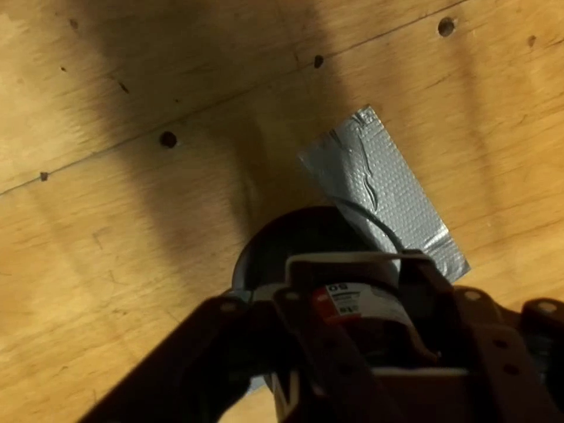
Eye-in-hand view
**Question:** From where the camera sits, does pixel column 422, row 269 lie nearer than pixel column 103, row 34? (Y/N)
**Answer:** Y.

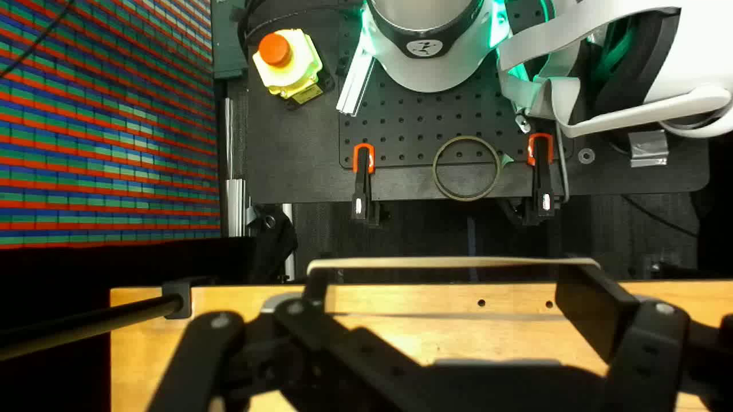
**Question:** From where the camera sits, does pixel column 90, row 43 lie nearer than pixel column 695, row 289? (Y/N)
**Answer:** N.

